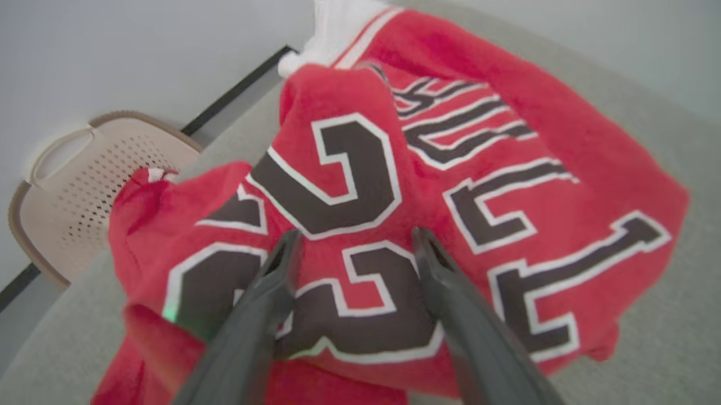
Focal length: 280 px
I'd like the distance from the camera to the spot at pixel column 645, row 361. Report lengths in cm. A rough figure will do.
14
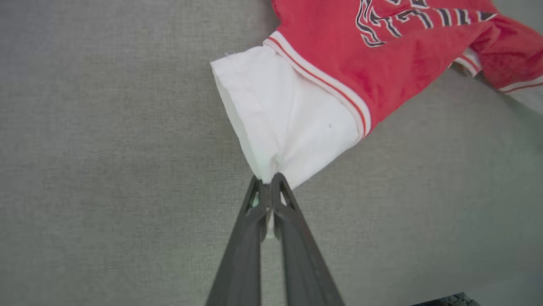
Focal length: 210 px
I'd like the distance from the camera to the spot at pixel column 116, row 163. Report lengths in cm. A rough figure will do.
19
